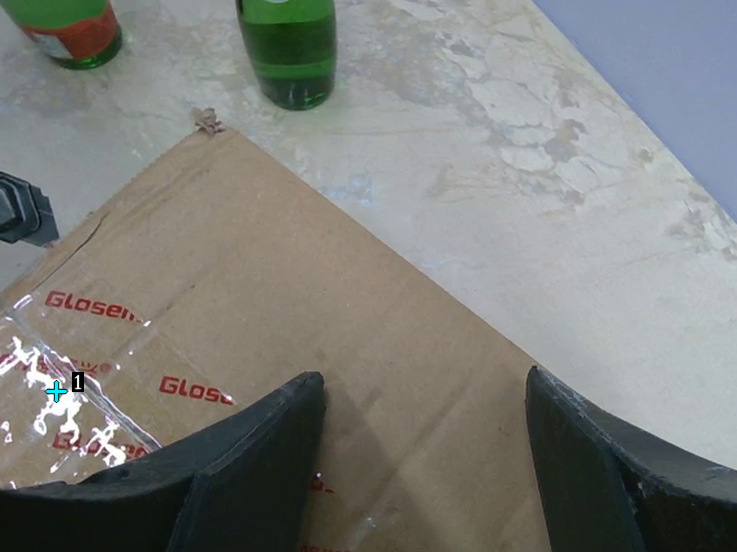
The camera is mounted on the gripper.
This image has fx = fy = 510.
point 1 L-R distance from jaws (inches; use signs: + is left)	+4.0
